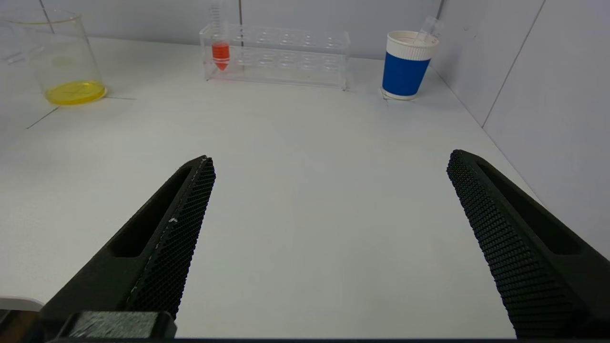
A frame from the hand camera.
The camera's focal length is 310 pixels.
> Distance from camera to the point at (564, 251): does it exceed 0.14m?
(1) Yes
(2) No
2
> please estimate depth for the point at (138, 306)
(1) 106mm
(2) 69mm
2
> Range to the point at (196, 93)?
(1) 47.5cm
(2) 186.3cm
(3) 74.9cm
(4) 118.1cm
1
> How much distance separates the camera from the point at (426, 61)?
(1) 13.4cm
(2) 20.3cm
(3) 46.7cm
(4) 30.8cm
3
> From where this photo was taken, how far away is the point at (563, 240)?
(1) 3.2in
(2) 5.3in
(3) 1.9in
1
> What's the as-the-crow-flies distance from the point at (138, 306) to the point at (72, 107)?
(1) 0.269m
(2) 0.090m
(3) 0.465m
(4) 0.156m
3
